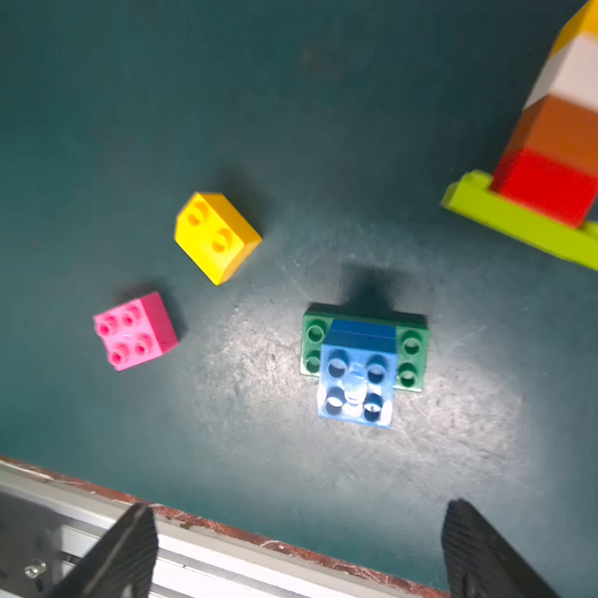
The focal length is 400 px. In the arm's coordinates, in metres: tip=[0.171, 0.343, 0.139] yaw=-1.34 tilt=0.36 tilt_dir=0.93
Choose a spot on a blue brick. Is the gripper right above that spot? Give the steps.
Blue brick: pixel (358, 357)
Where the gripper would land: (334, 391)
Error right in the image ≈ 0.010 m
Error up in the image ≈ 0.015 m
Image right, in the arm's axes = (cos(yaw), sin(yaw)) = (cos(-1.34), sin(-1.34)) = (0.229, -0.973)
Image up, in the arm's axes = (-sin(yaw), cos(yaw)) = (0.973, 0.229)
Move = error right × image right + error up × image up = 0.010 × (0.229, -0.973) + 0.015 × (0.973, 0.229) = (0.017, -0.006) m
Target = tip + move = (0.171, 0.343) + (0.017, -0.006) = (0.188, 0.337) m
Length of the move = √(0.017² + (-0.006)²) = 0.018 m
Lined up (within 0.02 m)? 0.018 < 0.02, so yes
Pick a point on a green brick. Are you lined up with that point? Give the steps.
Green brick: pixel (413, 335)
Where the gripper would land: (334, 391)
Error right in the image ≈ 0.034 m
Error up in the image ≈ 0.017 m
Image right, in the arm's axes = (cos(yaw), sin(yaw)) = (cos(-1.34), sin(-1.34)) = (0.229, -0.973)
Image up, in the arm's axes = (-sin(yaw), cos(yaw)) = (0.973, 0.229)
Move = error right × image right + error up × image up = 0.034 × (0.229, -0.973) + 0.017 × (0.973, 0.229) = (0.024, -0.029) m
Target = tip + move = (0.171, 0.343) + (0.024, -0.029) = (0.195, 0.314) m
Length of the move = √(0.024² + (-0.029)²) = 0.038 m
Lined up (within 0.02 m)? 0.038 ≥ 0.02, so no
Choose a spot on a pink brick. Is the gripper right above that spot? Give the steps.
Pink brick: pixel (134, 327)
Where the gripper would land: (334, 391)
Error right in the image ≈ -0.116 m
Error up in the image ≈ 0.013 m
Image right, in the arm's axes = (cos(yaw), sin(yaw)) = (cos(-1.34), sin(-1.34)) = (0.229, -0.973)
Image up, in the arm's axes = (-sin(yaw), cos(yaw)) = (0.973, 0.229)
Move = error right × image right + error up × image up = -0.116 × (0.229, -0.973) + 0.013 × (0.973, 0.229) = (-0.014, 0.116) m
Target = tip + move = (0.171, 0.343) + (-0.014, 0.116) = (0.157, 0.459) m
Length of the move = √((-0.014)² + 0.116²) = 0.117 m
Lined up (within 0.02 m)? 0.117 ≥ 0.02, so no
